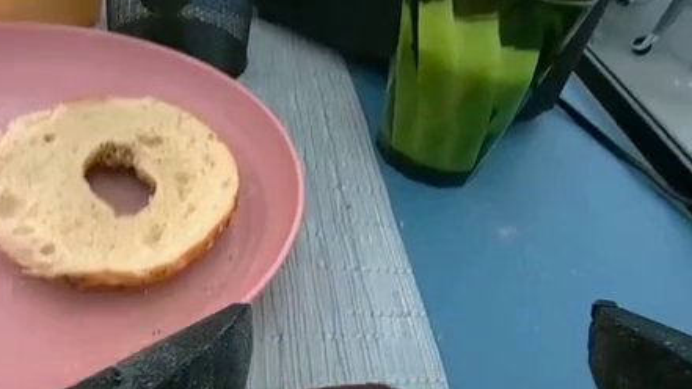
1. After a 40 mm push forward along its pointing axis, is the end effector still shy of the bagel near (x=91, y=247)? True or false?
True
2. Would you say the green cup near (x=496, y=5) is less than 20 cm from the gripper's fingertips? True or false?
True
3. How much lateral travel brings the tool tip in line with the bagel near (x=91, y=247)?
10.6 cm left
